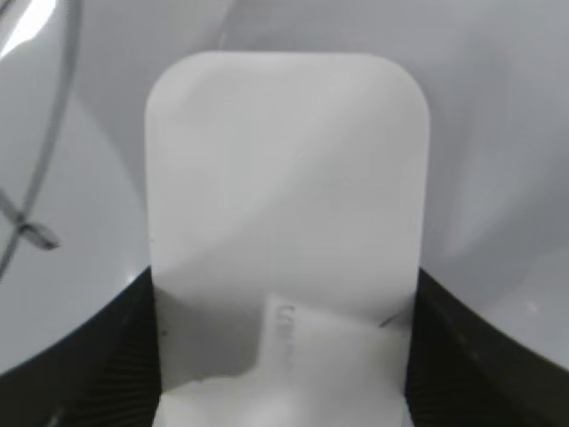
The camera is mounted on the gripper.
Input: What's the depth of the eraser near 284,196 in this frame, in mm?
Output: About 93 mm.
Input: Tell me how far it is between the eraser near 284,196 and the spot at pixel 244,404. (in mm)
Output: About 51 mm.
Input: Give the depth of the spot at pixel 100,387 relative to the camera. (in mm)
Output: About 72 mm.
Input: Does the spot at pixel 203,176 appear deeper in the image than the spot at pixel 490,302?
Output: No.
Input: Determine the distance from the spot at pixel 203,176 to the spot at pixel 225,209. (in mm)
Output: About 8 mm.
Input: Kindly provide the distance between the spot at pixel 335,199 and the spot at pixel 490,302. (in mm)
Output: About 76 mm.
